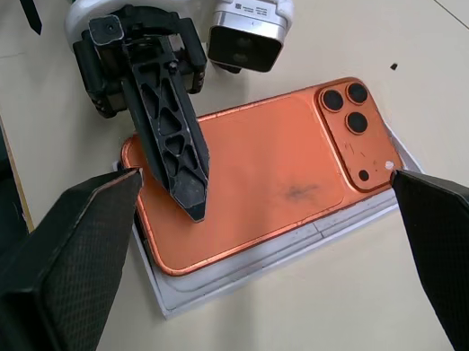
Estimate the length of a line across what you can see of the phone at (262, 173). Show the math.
Real size ≈ 7.4 cm
Endpoints: (235, 108), (286, 232)
Size in the image = √((286 - 235)² + (232 - 108)²) = 134 px
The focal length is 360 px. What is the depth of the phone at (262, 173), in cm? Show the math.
Distance = focal length × real size / size in the image = 360 × 7.4 / 134 = 19.9 cm
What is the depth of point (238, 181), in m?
0.186
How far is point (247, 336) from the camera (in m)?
0.178
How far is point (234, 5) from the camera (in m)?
0.181
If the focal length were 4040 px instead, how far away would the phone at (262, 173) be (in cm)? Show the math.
Distance = focal length × real size / size in the image = 4040 × 7.4 / 134 = 223.1 cm
